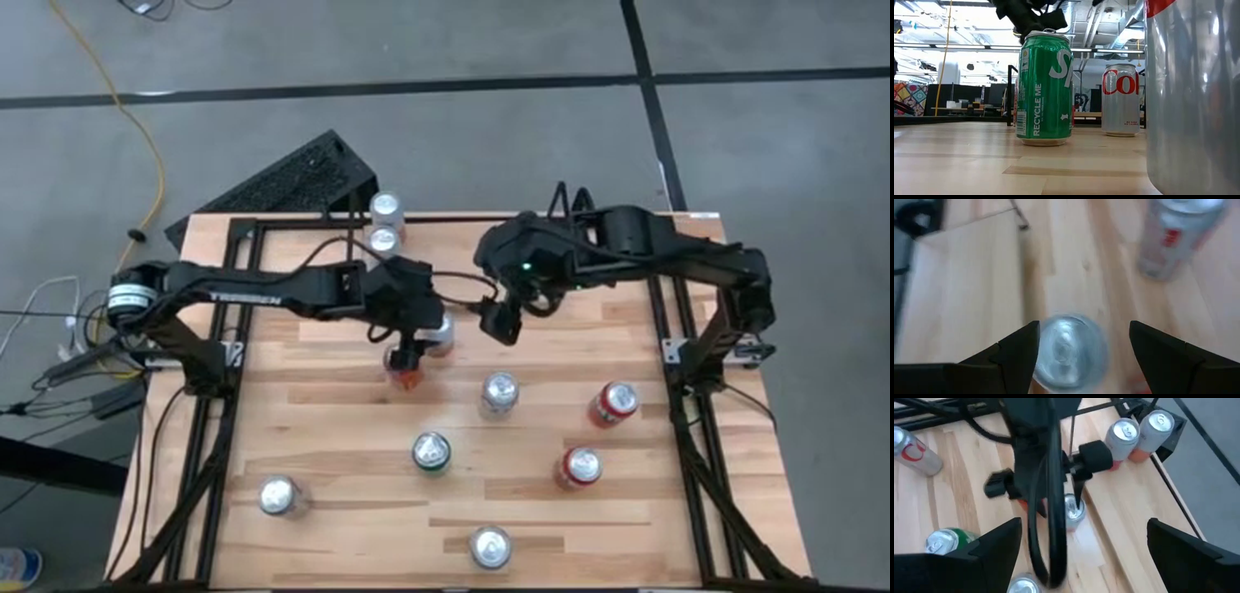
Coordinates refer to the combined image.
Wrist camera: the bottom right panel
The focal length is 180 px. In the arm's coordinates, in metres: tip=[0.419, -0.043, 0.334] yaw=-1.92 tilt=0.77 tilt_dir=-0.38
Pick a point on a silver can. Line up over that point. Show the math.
Silver can: at (1072, 508)
Spot straight below the gripper: (1069, 560)
Gap right in the image ≈ 0.003 m
Gap up in the image ≈ 0.088 m
Image right, in the arm's axes = (cos(yaw), sin(yaw)) = (cos(-1.92), sin(-1.92)) = (-0.342, -0.940)
Image up, in the arm's axes = (-sin(yaw), cos(yaw)) = (0.940, -0.342)
Move = gap right · image right + gap up · image up = 0.003 · (-0.342, -0.940) + 0.088 · (0.940, -0.342) = (0.082, -0.033) m
Target = tip + move = (0.419, -0.043) + (0.082, -0.033) = (0.501, -0.076) m
Distance to move = √(0.082² + (-0.033)²) = 0.088 m
Lined up already (within 0.02 m)? 0.088 ≥ 0.02, so no
